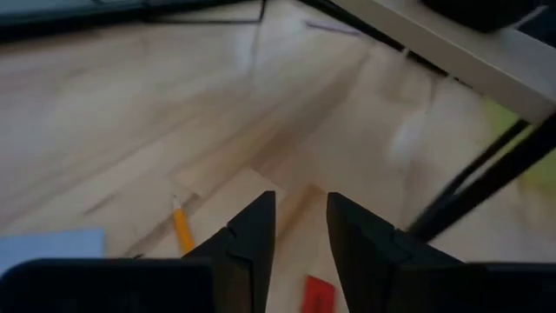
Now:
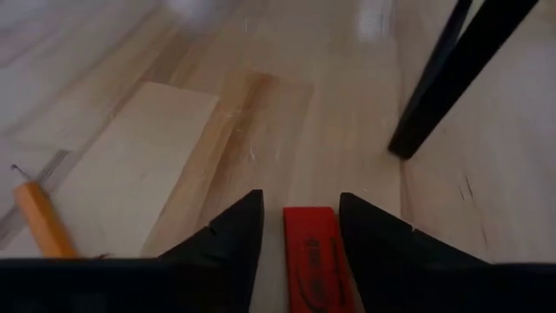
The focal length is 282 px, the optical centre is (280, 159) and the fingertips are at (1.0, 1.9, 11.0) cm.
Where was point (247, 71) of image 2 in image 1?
[307, 182]
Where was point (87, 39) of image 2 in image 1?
[221, 124]
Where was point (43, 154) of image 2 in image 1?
[186, 193]
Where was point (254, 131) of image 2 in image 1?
[298, 226]
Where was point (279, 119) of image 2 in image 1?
[316, 222]
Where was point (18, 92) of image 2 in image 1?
[180, 148]
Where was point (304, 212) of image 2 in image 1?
[318, 285]
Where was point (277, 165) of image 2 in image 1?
[309, 250]
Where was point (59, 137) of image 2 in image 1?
[194, 185]
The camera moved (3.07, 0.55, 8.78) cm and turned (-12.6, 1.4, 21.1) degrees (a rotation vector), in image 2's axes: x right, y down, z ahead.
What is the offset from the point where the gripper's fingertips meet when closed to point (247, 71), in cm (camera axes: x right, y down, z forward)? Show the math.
In image 1: (307, 182)
Lens distortion: small
Without the rotation = (307, 182) rotated by (12.6, -1.4, -21.1) degrees = (296, 111)
Shift in x = 296 - 247 = 49 px
Pixels from centre = 296 - 280 = 16 px
Depth = (focal length * move right - pixels from centre * move ahead) / shift = (282 * 3.07 - 16 * 8.78) / 49 = (865.74 - 140.48) / 49 = 725.26 / 49 = 14.8 cm
Right of the camera = (x - centre x) * depth / focal length = (247 - 280) * 14.8 / 282 = -1.7 cm
Down from the camera = (y - centre y) * depth / focal length = (71 - 159) * 14.8 / 282 = -4.6 cm
From the fingertips = (right, down, depth) - fingertips = (-1.7, -4.6, 14.8) - (1.0, 1.9, 11.0) = (-2.7, -6.5, 3.8) cm
Between the fingers? no
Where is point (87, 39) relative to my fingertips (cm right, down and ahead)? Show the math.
In image 1: (221, 124)
Lens distortion: small
Without the rotation = (221, 124) rotated by (12.6, -1.4, -21.1) degrees = (190, 86)
Shift in x = 190 - 87 = 103 px
Pixels from centre = 190 - 280 = -90 px
Depth = (focal length * move right - pixels from centre * move ahead) / shift = (282 * 3.07 - (-90) * 8.78) / 103 = (865.74 - (-790.2)) / 103 = 1655.94 / 103 = 16.1 cm
Right of the camera ≈ -11.2 cm
Down from the camera ≈ -6.9 cm
From the fingertips = (right, down, depth) - fingertips = (-11.2, -6.9, 16.1) - (1.0, 1.9, 11.0) = (-12.2, -8.8, 5.1) cm
Between the fingers? no
